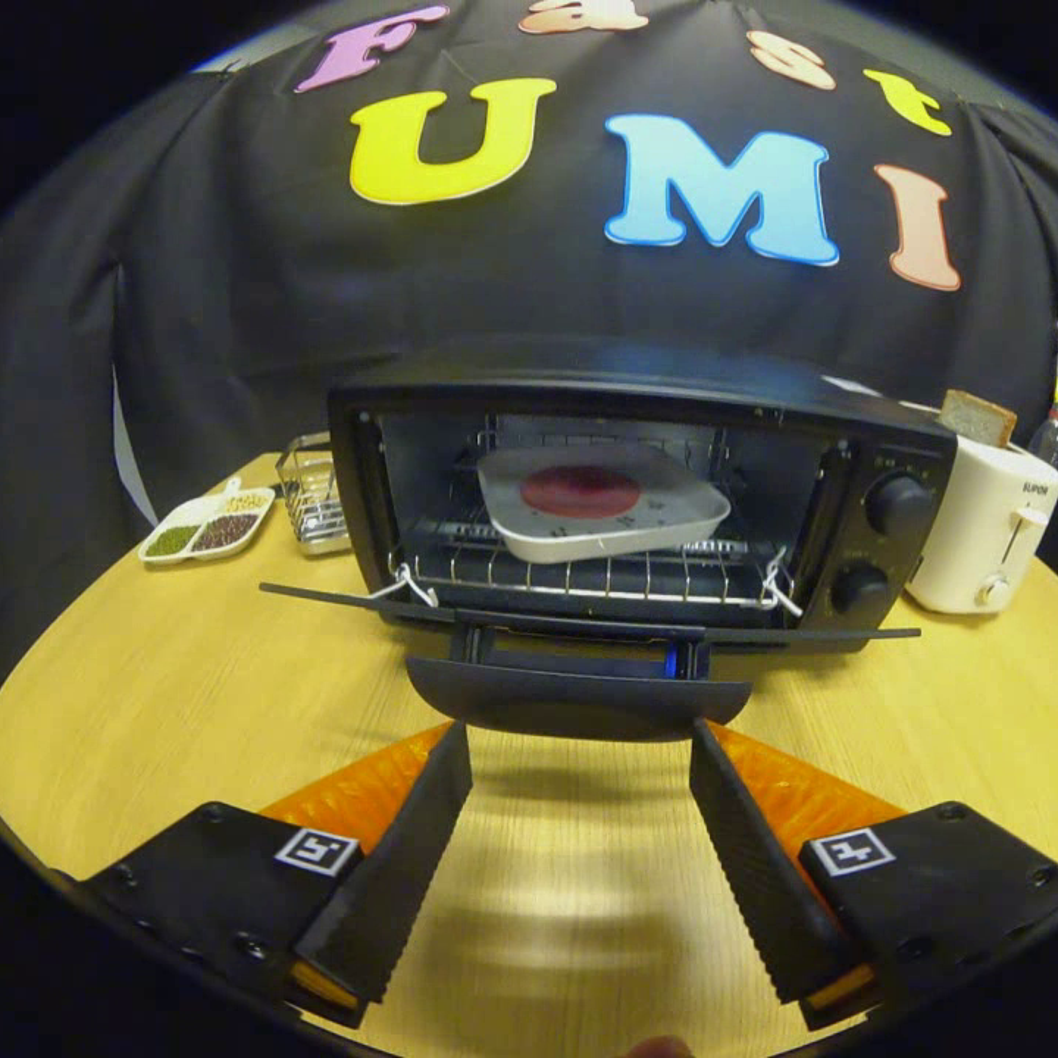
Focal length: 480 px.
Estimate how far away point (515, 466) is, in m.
0.324
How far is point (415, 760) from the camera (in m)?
0.115
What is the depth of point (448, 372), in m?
0.184
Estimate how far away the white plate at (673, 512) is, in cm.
29.4
